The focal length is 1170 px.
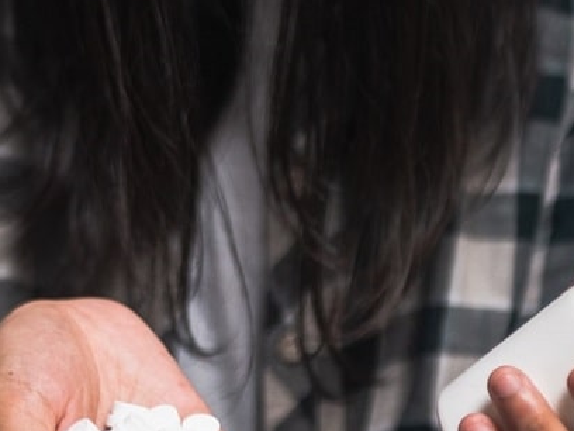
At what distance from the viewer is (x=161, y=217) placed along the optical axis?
715 millimetres

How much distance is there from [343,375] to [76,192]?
0.22 m

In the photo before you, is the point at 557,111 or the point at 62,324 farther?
the point at 557,111

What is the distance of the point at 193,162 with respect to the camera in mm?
715

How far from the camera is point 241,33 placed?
2.43ft

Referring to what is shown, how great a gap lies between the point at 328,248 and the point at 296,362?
0.08 m

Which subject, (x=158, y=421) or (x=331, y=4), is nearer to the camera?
(x=158, y=421)

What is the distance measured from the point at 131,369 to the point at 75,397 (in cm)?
7

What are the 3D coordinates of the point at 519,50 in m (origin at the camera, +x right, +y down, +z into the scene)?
(0.15, -0.11, 0.76)

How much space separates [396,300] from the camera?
731mm

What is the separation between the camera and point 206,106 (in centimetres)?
75

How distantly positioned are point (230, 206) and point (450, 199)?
15 centimetres

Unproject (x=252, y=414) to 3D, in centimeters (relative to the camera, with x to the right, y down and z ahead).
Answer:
(-2, 13, 79)

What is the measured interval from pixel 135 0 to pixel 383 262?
22cm

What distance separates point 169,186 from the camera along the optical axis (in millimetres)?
708

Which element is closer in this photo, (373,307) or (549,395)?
(549,395)

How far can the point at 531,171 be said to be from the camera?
0.81 meters

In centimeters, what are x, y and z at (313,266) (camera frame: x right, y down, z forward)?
(2, 3, 73)

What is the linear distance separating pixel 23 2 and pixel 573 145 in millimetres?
392

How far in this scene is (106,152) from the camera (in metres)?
0.71

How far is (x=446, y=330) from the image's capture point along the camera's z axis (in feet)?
2.54
